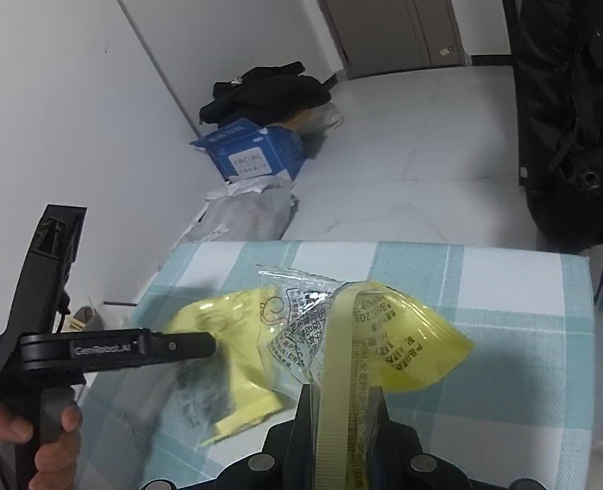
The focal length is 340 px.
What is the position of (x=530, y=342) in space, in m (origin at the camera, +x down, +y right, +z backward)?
(0.053, 0.136, -0.164)

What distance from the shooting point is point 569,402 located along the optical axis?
127mm

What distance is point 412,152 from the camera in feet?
3.953

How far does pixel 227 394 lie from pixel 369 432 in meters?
0.175

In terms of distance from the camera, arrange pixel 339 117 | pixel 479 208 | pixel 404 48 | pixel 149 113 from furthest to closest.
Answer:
pixel 404 48 > pixel 339 117 > pixel 149 113 > pixel 479 208

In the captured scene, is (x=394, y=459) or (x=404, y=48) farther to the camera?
(x=404, y=48)

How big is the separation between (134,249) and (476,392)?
1.134 meters

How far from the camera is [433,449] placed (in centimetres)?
14.8

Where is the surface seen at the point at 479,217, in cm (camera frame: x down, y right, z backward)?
(-9.1, 47.5, -83.6)

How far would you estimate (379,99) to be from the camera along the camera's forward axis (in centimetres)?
174.6

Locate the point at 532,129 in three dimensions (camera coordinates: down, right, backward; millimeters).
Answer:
(-136, 236, -288)

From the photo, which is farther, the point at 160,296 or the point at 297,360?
the point at 160,296

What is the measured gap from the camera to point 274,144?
1.264 meters

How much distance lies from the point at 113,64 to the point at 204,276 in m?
1.070

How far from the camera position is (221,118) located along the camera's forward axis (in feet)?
3.944

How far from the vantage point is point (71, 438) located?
15.3 cm

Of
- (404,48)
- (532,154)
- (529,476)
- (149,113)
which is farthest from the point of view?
(404,48)

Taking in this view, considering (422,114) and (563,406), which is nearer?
(563,406)

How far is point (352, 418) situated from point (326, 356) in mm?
20

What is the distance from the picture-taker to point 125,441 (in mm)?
240

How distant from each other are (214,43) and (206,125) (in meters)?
0.435

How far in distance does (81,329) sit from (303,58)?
1944 millimetres

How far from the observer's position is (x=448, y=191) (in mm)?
962
